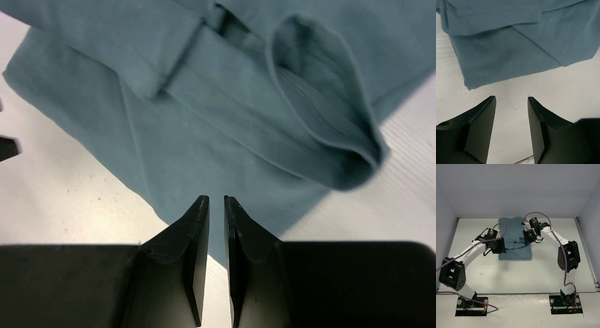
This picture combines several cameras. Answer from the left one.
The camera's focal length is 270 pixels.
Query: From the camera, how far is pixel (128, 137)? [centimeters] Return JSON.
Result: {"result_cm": 24.4}
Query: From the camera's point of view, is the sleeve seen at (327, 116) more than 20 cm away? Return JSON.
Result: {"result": false}
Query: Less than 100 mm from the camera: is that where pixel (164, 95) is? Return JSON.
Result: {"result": false}
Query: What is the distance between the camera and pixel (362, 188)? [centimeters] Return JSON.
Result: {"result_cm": 20.1}
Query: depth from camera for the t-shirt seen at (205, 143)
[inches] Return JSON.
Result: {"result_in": 8.8}
